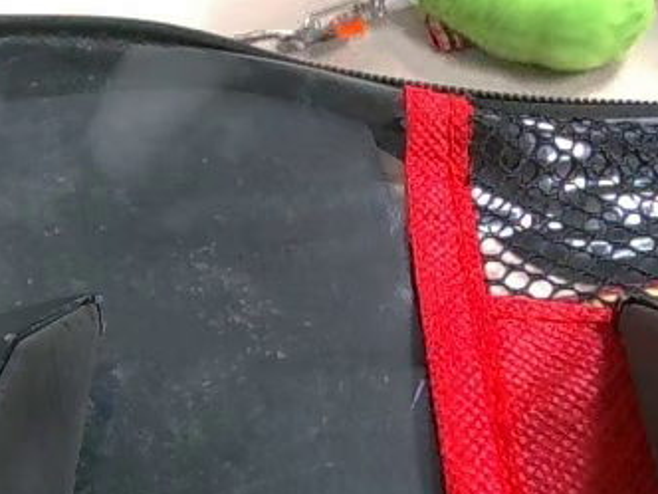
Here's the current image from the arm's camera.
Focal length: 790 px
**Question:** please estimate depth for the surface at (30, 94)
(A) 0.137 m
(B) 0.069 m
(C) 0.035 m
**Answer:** A

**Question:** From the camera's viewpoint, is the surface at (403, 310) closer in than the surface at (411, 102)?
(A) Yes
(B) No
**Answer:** A

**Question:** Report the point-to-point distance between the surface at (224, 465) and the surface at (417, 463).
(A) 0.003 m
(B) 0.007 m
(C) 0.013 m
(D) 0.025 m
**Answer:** D

